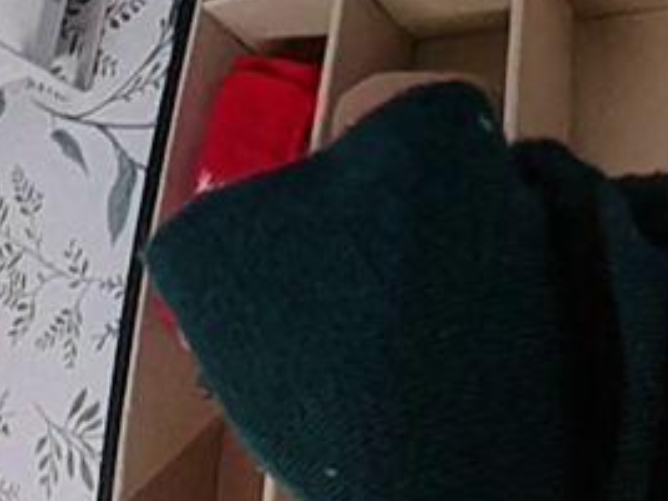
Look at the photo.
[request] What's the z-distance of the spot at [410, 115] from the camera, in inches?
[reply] The spot at [410, 115] lies at roughly 3.4 inches from the camera.
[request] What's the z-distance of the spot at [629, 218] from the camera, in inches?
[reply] The spot at [629, 218] lies at roughly 3.2 inches from the camera.
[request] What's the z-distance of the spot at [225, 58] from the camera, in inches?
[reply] The spot at [225, 58] lies at roughly 11.0 inches from the camera.
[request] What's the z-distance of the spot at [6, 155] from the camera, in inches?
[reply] The spot at [6, 155] lies at roughly 15.8 inches from the camera.
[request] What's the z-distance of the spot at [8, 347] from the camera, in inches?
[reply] The spot at [8, 347] lies at roughly 14.2 inches from the camera.
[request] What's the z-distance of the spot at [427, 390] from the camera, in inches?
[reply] The spot at [427, 390] lies at roughly 2.8 inches from the camera.
